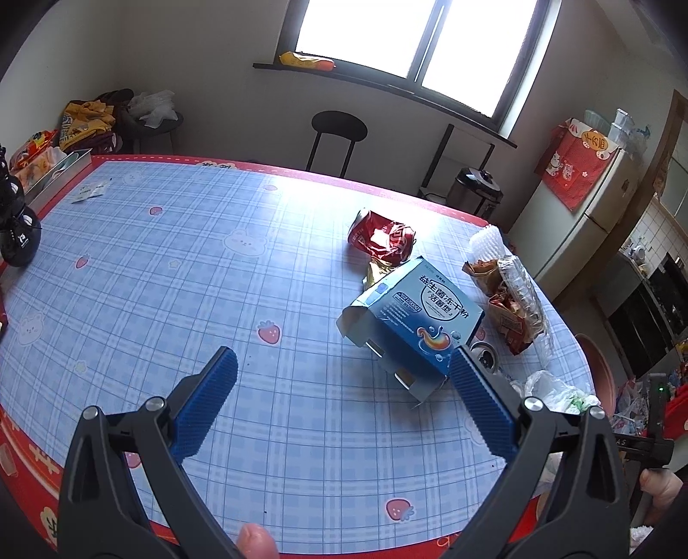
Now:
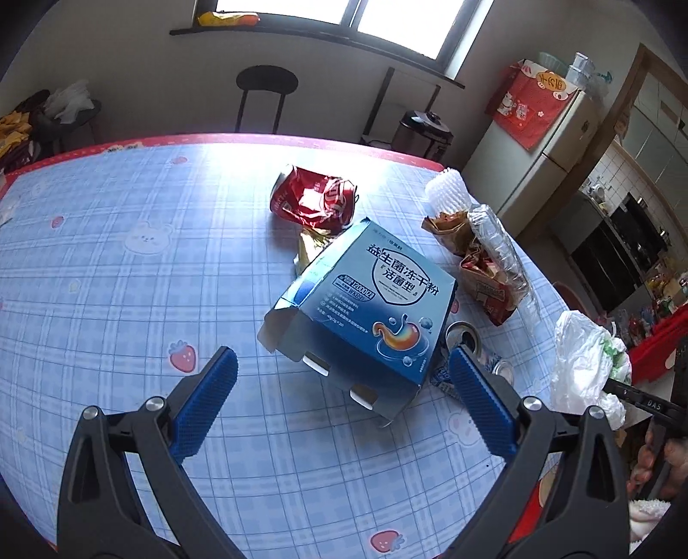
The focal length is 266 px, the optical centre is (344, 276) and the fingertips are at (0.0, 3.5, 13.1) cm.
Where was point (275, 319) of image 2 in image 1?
[350, 313]
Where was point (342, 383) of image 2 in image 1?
[390, 366]
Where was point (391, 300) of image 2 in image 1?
[432, 315]
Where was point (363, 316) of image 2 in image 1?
[411, 322]
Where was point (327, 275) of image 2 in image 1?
[389, 290]
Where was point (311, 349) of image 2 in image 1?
[371, 338]
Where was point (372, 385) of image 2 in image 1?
[411, 371]
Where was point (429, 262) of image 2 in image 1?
[464, 295]
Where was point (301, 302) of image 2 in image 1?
[369, 305]
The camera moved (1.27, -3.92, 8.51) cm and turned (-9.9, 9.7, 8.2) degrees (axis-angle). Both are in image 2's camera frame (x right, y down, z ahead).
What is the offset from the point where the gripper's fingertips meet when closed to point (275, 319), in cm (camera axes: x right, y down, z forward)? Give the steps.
In image 1: (350, 313)
Lens distortion: small
Corrected for the turn = (350, 313) rotated by (9.9, -9.7, -8.2) degrees = (307, 269)
Parallax in y = 269 - 319 = -50 px
Pixels from centre = 269 - 276 = -7 px
Depth = (focal length × move down - pixels from centre × move ahead) / parallax = (266 × (-3.92) - (-7) × 8.51) / (-50) = (-1042.72 - (-59.57)) / (-50) = -983.15 / (-50) = 19.7 cm
Right of the camera ≈ -5.3 cm
Down from the camera ≈ 3.3 cm
From the fingertips = (right, down, depth) - fingertips = (-5.3, 3.3, 19.7) - (0.0, 3.5, 13.1) = (-5.3, -0.2, 6.6) cm
Between the fingers? no
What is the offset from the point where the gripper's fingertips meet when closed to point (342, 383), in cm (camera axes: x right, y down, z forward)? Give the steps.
In image 1: (390, 366)
Lens distortion: small
Corrected for the turn = (390, 366) rotated by (9.9, -9.7, -8.2) degrees = (352, 312)
Parallax in y = 312 - 383 = -71 px
Pixels from centre = 312 - 276 = 36 px
Depth = (focal length × move down - pixels from centre × move ahead) / parallax = (266 × (-3.92) - 36 × 8.51) / (-71) = (-1042.72 - 306.36) / (-71) = -1349.08 / (-71) = 19.0 cm
Right of the camera ≈ -0.1 cm
Down from the camera ≈ 8.1 cm
From the fingertips = (right, down, depth) - fingertips = (-0.1, 8.1, 19.0) - (0.0, 3.5, 13.1) = (-0.1, 4.6, 5.9) cm
Between the fingers? no
